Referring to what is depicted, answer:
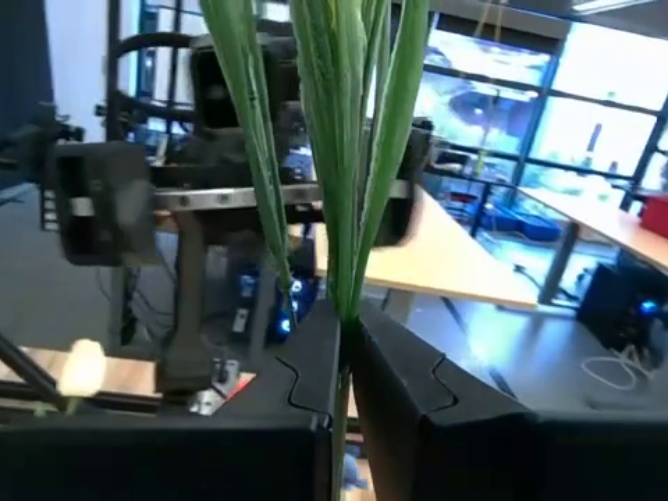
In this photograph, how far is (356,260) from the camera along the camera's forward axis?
104 millimetres

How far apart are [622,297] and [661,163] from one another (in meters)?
1.360

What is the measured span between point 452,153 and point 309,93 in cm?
459.7

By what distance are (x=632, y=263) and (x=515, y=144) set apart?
83.47 inches

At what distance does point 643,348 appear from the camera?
10.186 feet

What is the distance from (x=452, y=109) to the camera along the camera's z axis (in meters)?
4.862

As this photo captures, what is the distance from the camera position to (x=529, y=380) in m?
2.613

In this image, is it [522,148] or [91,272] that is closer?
[91,272]

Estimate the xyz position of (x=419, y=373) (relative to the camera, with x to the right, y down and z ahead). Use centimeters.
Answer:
(1.3, 1.9, 7.0)

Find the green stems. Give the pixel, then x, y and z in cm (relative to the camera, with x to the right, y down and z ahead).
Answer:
(347,155), at (0.3, -2.1, 10.0)

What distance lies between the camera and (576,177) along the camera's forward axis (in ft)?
16.774

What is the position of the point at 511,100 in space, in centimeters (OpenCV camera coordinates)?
(188.2, -159.4, 487.1)

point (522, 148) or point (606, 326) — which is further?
point (522, 148)

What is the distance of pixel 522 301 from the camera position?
151.9 centimetres

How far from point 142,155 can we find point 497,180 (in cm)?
487.7

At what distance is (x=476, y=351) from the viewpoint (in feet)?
9.253

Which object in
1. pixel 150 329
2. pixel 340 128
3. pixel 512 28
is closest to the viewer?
pixel 340 128

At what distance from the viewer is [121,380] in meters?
0.776
